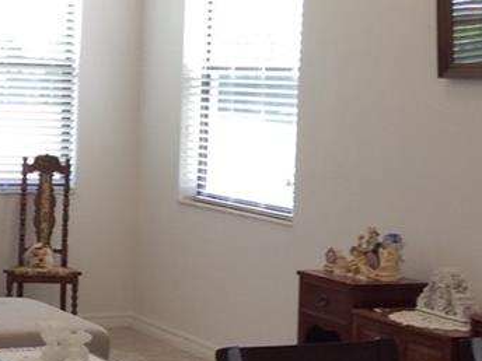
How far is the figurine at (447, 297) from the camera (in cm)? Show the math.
Opposite edges: (416, 304), (472, 304)
True size: about 22.0 cm
Size in the image = 472 - 416 = 56 px
Focal length: about 1600 px
Depth = focal length * true size / size in the image = 1600 * 22.0 / 56 = 628.6 cm
